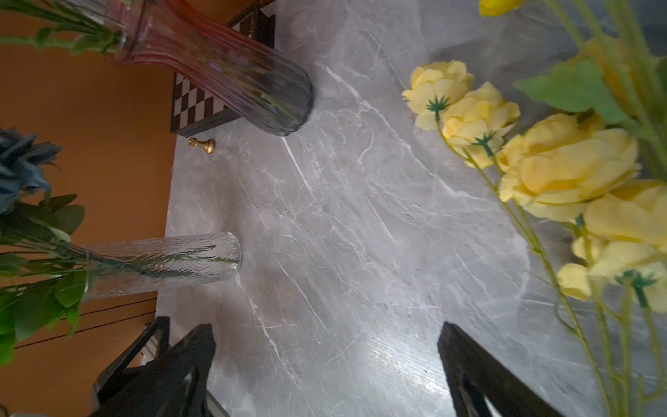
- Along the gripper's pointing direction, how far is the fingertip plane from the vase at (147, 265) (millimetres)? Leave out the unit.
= 192
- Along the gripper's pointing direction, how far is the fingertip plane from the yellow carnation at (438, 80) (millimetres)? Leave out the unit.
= 173
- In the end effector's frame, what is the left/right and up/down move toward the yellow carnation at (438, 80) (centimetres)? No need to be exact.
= right by 10; up by 9
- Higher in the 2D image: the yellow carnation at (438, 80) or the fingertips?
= the yellow carnation at (438, 80)
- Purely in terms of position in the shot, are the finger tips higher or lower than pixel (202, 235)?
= lower
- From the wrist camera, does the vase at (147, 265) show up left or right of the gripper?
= left
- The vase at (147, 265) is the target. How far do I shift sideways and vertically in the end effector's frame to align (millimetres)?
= left by 253; down by 131
